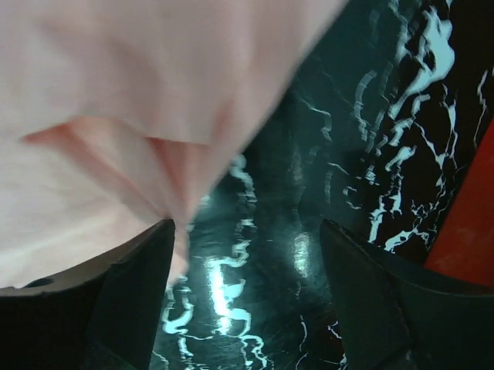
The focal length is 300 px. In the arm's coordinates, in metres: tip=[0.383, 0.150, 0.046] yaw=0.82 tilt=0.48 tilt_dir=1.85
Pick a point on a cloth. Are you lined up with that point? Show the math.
Cloth: pixel (133, 99)
Going straight down, the gripper lands at: (231, 195)
Error right in the image ≈ -0.045 m
Error up in the image ≈ 0.060 m
Image right, in the arm's axes = (cos(yaw), sin(yaw)) = (cos(0.82), sin(0.82)) = (0.682, 0.731)
Image up, in the arm's axes = (-sin(yaw), cos(yaw)) = (-0.731, 0.682)
Move = error right × image right + error up × image up = -0.045 × (0.682, 0.731) + 0.060 × (-0.731, 0.682) = (-0.075, 0.008) m
Goal = tip + move = (0.383, 0.150) + (-0.075, 0.008) = (0.308, 0.158) m
Distance to move = √((-0.075)² + 0.008²) = 0.075 m
Lined up (within 0.02 m)? 0.075 ≥ 0.02, so no
